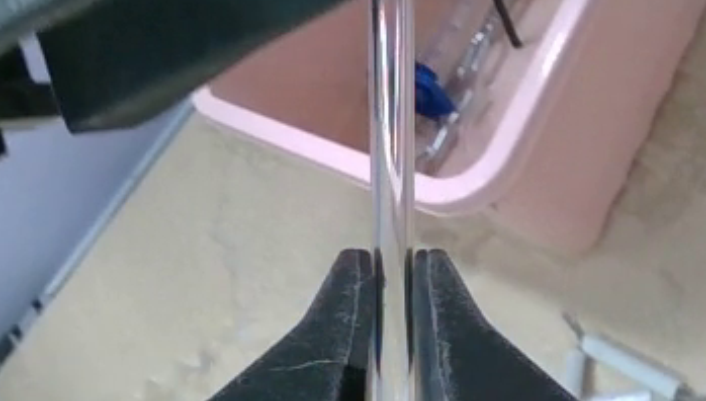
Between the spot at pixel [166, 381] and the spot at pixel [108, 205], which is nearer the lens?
the spot at pixel [166, 381]
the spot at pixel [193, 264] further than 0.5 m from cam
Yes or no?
yes
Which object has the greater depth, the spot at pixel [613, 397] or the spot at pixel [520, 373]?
the spot at pixel [613, 397]
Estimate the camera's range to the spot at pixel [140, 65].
0.170 m
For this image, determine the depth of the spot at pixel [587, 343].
0.439 m
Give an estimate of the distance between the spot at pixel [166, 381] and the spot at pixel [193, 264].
0.085 m
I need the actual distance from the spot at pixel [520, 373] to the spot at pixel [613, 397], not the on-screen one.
0.360 m
